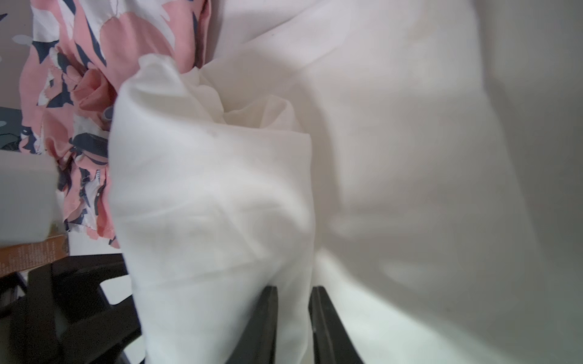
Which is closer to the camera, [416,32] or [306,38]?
[416,32]

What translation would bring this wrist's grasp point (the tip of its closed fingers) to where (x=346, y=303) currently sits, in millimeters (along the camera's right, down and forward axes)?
(31, 15, 22)

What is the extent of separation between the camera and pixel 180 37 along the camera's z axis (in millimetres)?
142

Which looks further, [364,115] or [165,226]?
[364,115]

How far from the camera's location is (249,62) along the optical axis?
0.445 feet

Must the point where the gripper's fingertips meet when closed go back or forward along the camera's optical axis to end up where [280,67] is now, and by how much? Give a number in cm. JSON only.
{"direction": "forward", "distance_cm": 2.9}

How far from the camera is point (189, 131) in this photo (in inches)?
3.08

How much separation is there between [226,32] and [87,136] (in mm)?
147

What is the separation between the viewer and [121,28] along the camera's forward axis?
15.3 cm

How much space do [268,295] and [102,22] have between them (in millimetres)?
217

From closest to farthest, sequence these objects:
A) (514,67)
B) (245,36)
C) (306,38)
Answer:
(514,67) < (306,38) < (245,36)

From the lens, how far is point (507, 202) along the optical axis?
83 mm

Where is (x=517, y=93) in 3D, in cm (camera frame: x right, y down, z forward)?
(8.8, -3.1, 7.9)

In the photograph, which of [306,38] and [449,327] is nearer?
[449,327]

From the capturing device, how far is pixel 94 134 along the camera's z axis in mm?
175

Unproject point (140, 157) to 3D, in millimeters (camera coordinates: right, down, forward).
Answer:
(-60, -8, 81)

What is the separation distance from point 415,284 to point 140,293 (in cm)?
12.5

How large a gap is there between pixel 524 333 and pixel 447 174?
66 mm

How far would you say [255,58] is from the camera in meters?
0.13

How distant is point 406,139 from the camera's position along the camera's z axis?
0.317 ft

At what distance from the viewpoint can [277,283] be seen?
9.0cm

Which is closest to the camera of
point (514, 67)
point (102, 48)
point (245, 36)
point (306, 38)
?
point (514, 67)

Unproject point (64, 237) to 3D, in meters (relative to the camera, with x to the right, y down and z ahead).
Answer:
(-0.367, 0.087, 0.330)

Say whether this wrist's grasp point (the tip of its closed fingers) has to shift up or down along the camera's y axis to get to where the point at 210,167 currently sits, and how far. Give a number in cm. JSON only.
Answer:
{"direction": "up", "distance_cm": 5.5}

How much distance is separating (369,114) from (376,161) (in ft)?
0.07

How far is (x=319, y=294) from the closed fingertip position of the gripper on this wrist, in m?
0.02

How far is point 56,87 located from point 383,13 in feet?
1.07
